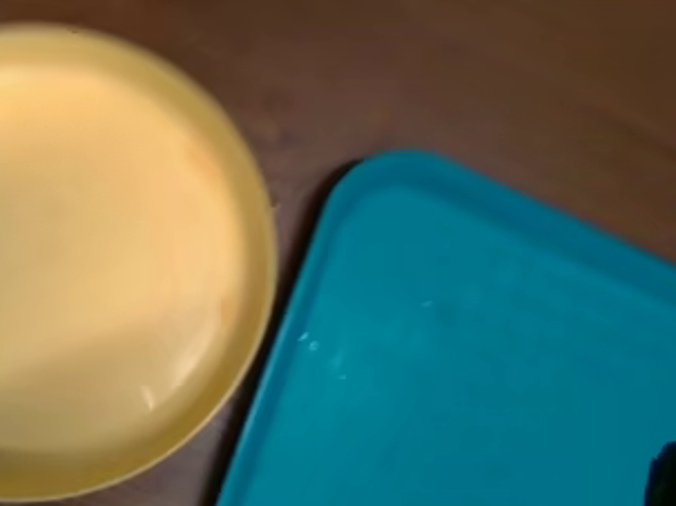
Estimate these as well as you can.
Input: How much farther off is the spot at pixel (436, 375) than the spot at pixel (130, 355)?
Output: About 2.1 inches.
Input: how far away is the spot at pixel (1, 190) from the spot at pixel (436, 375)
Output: Roughly 8.3 inches in a straight line.
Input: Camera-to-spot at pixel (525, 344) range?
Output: Maybe 14.6 inches.
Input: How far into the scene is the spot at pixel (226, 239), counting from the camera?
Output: About 12.3 inches from the camera.
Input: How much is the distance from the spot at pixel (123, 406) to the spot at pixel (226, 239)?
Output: The distance is about 3.2 inches.
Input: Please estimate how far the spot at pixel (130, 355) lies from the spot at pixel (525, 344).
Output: Roughly 7.6 inches in a straight line.
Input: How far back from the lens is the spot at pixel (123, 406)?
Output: It's roughly 11.5 inches from the lens.
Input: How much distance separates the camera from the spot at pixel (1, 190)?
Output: 11.3 inches or so.
